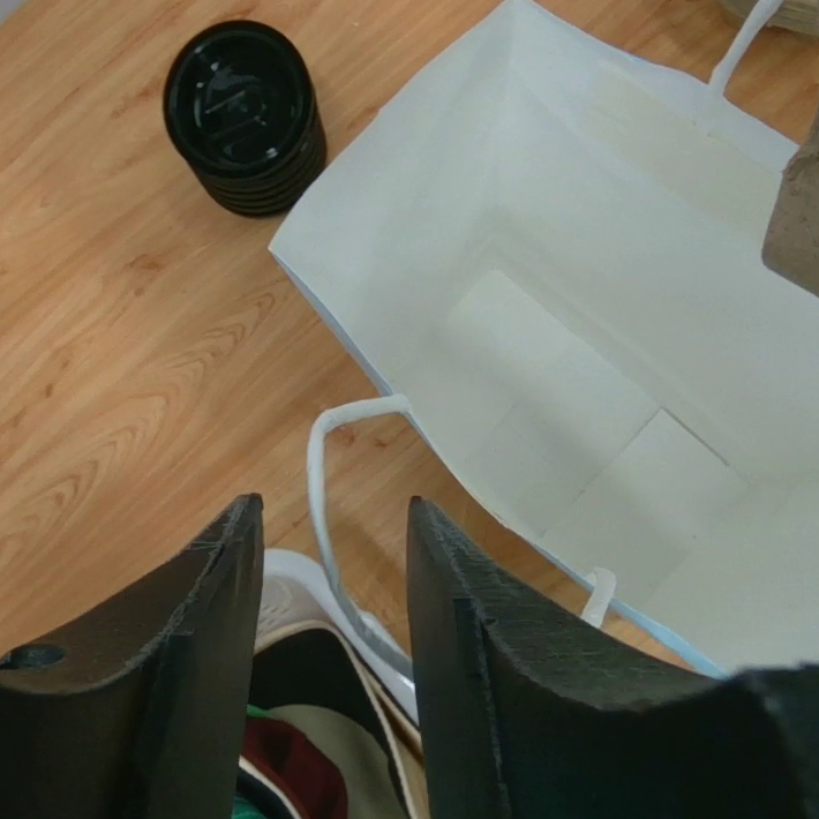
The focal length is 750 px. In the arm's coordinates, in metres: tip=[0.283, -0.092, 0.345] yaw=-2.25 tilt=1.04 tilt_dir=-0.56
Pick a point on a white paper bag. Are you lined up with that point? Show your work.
White paper bag: pixel (688, 428)
Where the gripper would land if lowered vertically: (441, 532)
Error right in the picture ≈ 0.150 m
Error up in the picture ≈ 0.064 m
Picture right, in the arm's axes = (cos(yaw), sin(yaw)) = (cos(-2.25), sin(-2.25)) = (-0.628, -0.778)
Picture up, in the arm's axes = (-sin(yaw), cos(yaw)) = (0.778, -0.628)
Move = error right · picture right + error up · picture up = 0.150 · (-0.628, -0.778) + 0.064 · (0.778, -0.628) = (-0.044, -0.157) m
Goal = tip + move = (0.283, -0.092) + (-0.044, -0.157) = (0.239, -0.249) m
Distance to move = √((-0.044)² + (-0.157)²) = 0.163 m
Lined up (within 0.02 m)? 0.163 ≥ 0.02, so no
